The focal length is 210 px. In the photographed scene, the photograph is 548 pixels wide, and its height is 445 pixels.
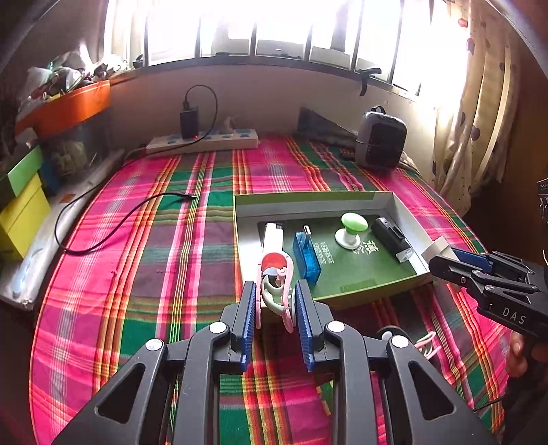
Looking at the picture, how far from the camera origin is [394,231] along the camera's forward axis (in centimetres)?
24.1

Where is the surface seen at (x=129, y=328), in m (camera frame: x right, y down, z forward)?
(-0.137, 0.091, 0.150)

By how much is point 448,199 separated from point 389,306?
1.835 ft

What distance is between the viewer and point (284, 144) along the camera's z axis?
1.587ft

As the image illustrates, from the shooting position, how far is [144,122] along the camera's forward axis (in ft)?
1.41

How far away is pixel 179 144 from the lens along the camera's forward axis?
40.0 centimetres

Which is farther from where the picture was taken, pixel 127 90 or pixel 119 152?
pixel 119 152

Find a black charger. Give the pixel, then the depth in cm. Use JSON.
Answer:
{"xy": [189, 122], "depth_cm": 39.4}

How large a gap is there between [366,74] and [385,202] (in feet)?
1.42

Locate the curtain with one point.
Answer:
(480, 113)

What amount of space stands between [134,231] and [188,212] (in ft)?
0.27

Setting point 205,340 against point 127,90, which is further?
point 127,90

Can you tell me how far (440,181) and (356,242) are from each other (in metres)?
0.52

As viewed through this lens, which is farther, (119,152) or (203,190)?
(119,152)

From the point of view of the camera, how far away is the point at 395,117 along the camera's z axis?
0.36 meters

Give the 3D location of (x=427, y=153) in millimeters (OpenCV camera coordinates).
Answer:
(593, -306, 611)

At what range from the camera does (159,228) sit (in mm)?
246

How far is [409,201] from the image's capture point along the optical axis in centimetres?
35.8

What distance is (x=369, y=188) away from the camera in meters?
0.37
